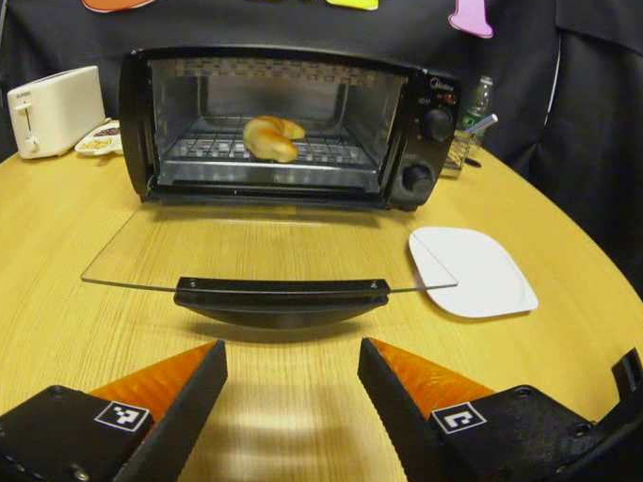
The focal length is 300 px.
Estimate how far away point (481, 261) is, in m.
0.277
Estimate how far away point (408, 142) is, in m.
0.272
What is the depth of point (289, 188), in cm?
31.3
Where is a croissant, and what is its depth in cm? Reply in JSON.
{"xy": [271, 130], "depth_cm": 30.4}
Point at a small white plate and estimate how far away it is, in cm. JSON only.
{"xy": [459, 252], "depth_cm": 28.7}
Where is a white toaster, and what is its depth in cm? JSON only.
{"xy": [54, 133], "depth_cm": 35.8}
